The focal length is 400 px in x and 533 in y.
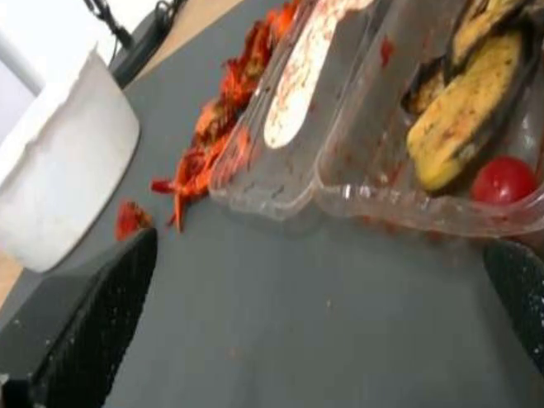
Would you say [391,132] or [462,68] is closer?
[462,68]

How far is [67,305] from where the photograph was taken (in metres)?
0.087

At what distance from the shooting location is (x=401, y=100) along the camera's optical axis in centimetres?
21.5

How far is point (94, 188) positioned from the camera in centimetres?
44.4

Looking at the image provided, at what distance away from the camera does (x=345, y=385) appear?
0.163 metres

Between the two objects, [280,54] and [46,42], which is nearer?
[280,54]

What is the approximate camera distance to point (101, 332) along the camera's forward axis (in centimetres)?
9.2

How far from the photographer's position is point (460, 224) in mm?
148

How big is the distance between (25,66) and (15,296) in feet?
2.980

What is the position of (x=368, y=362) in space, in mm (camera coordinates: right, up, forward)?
(40, -49, 161)

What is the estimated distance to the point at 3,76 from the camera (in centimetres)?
119.7

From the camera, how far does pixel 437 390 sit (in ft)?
0.457

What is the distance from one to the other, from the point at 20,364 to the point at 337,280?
0.142 m

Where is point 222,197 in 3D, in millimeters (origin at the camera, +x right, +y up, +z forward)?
(-35, 3, 290)

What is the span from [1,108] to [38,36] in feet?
0.703

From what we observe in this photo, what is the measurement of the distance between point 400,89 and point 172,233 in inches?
7.61

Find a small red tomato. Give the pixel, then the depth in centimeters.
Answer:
(504, 180), 14.4 centimeters

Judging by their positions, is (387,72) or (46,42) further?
(46,42)
